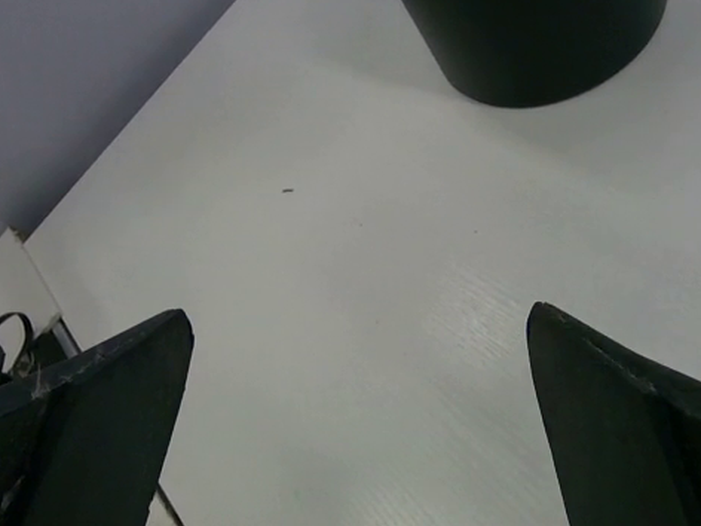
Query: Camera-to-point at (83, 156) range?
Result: It's roughly 69.6 cm from the lens.
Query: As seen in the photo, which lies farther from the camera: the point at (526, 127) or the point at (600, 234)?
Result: The point at (526, 127) is further away.
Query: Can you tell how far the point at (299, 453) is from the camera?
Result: It's roughly 38.7 cm from the lens.
